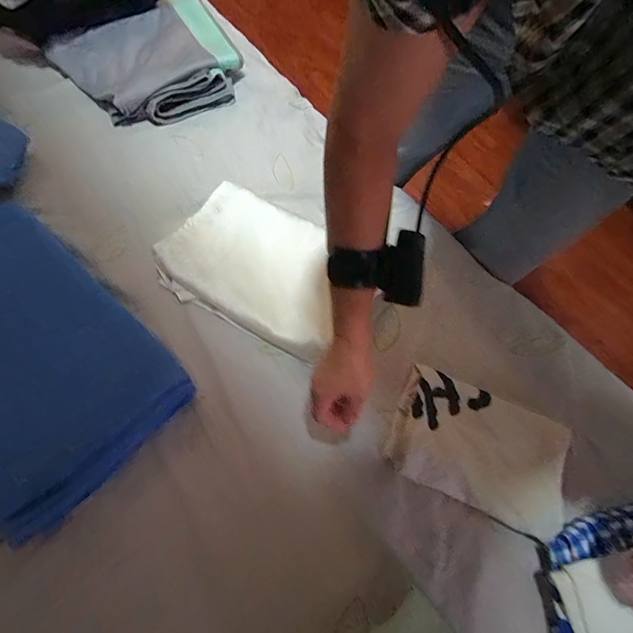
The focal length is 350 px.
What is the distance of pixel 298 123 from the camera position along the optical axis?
60.8 cm

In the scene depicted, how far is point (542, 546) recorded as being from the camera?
0.39 m

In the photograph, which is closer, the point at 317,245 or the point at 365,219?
the point at 365,219

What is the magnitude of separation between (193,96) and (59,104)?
21.9cm

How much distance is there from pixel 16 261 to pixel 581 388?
80.7cm

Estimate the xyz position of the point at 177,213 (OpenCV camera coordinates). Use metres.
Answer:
(-0.218, -0.161, 0.545)

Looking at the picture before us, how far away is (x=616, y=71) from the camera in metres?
0.17

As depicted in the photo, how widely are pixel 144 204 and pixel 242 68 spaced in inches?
12.69

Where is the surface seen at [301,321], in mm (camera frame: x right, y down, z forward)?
(-19, 7, 460)

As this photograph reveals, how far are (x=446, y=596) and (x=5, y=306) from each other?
0.63 metres

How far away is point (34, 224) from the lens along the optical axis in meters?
0.49

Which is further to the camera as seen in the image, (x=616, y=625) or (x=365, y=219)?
(x=616, y=625)

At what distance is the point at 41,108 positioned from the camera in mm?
568

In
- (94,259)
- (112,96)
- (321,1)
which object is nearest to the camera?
(94,259)

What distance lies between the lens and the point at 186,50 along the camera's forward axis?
0.60 meters

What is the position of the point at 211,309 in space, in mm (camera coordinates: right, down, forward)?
(-143, -10, 475)

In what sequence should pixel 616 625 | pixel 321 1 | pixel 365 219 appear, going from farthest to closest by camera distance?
pixel 321 1, pixel 616 625, pixel 365 219

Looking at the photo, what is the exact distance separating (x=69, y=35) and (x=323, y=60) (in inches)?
30.04

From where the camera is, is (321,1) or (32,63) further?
(321,1)

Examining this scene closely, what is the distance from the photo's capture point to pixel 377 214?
324mm

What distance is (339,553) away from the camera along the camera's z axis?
0.42 m

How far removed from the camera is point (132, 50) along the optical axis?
1.980 ft

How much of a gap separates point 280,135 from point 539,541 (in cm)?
67.6
